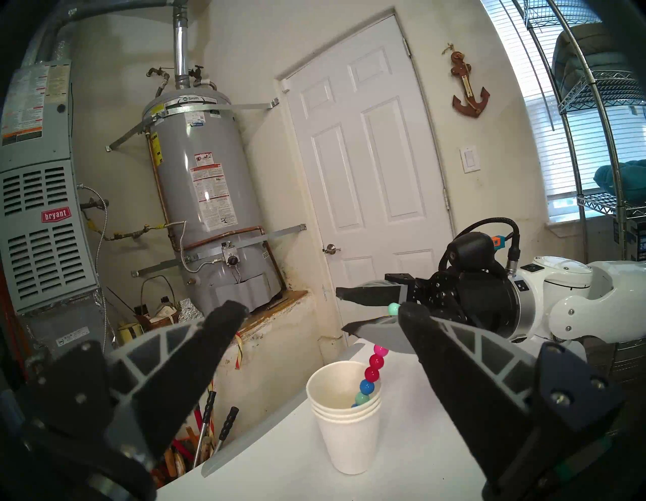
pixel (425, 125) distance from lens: 1129mm
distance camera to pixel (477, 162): 1025mm
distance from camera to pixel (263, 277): 1525mm
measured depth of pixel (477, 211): 1080mm
